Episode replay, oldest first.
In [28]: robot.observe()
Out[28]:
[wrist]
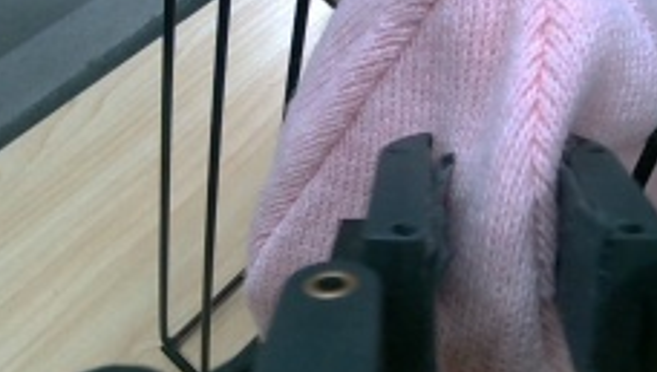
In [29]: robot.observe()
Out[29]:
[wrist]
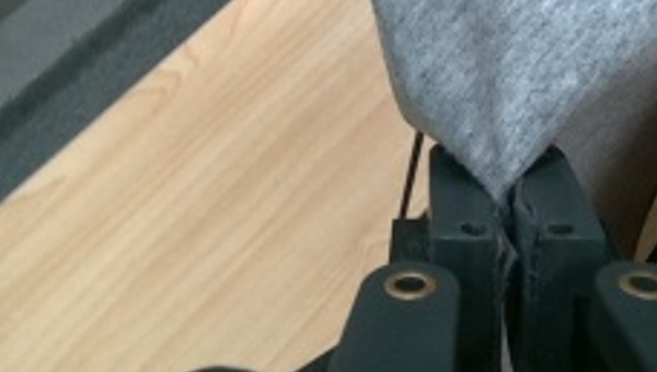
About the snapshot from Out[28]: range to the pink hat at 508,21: 9.6 centimetres
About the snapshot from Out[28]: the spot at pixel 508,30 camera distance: 9.5 centimetres
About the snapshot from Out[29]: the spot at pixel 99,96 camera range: 122.8 centimetres
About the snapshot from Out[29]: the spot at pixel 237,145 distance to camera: 33.5 centimetres
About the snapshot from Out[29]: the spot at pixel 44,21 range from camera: 136.1 centimetres
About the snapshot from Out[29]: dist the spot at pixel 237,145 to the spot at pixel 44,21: 119.6 centimetres
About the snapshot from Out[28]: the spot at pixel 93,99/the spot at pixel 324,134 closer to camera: the spot at pixel 324,134
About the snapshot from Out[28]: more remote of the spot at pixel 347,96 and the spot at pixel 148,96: the spot at pixel 148,96
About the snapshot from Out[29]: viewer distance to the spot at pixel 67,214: 35.2 centimetres
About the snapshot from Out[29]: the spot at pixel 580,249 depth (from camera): 7.6 centimetres
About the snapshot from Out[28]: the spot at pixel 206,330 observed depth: 26.5 centimetres
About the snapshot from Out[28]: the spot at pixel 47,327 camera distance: 32.2 centimetres
